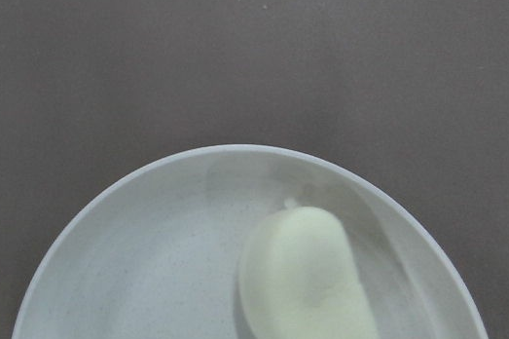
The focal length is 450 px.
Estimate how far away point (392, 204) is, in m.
0.187
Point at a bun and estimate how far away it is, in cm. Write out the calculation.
Location: (309, 282)
Edge pixels: (242, 313), (358, 274)
Apparent size = √((358 − 242)² + (313 − 274)²) = 122 px
True size ≈ 5.5 cm
Depth = focal length × true size ÷ apparent size = 450 × 5.5 ÷ 122 = 20.3 cm
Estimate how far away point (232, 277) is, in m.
0.209
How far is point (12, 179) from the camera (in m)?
0.240
